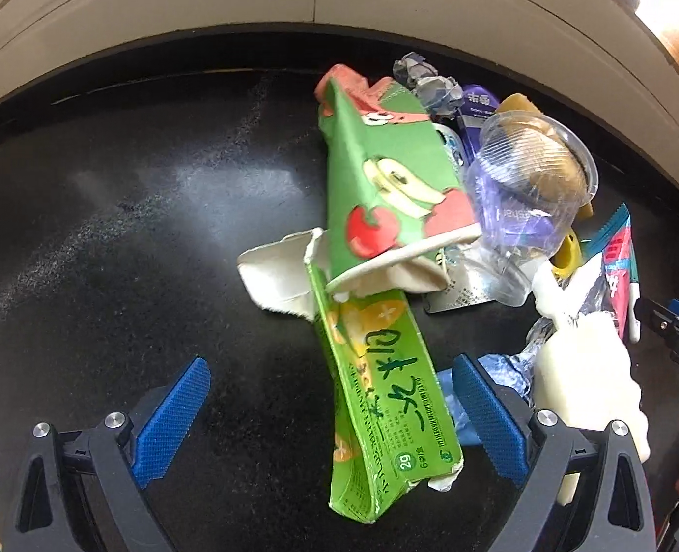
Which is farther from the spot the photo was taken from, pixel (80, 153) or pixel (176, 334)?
pixel (80, 153)
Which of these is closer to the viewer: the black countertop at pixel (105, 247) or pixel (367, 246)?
pixel (367, 246)
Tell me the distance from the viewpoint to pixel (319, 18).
approximately 17.0 cm
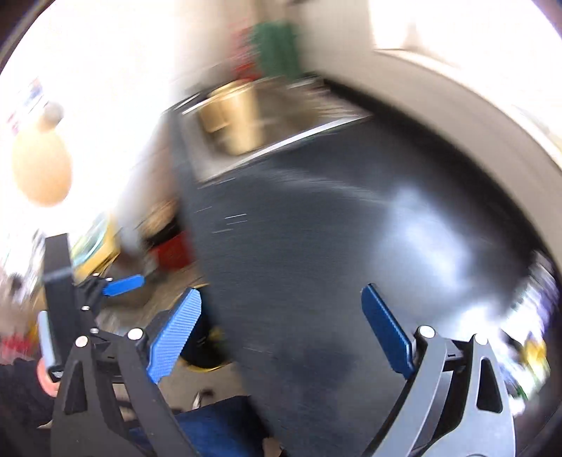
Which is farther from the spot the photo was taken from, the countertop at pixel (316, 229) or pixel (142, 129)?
pixel (142, 129)
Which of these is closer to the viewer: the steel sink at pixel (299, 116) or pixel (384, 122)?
pixel (384, 122)
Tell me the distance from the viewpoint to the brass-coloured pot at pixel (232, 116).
approximately 59.7 cm
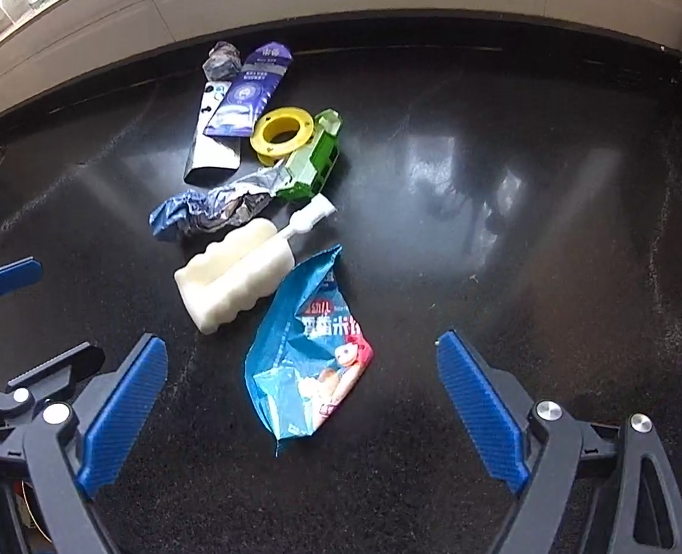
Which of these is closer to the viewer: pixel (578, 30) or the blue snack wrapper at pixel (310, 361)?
the blue snack wrapper at pixel (310, 361)
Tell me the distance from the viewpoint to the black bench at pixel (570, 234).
approximately 23.6 cm
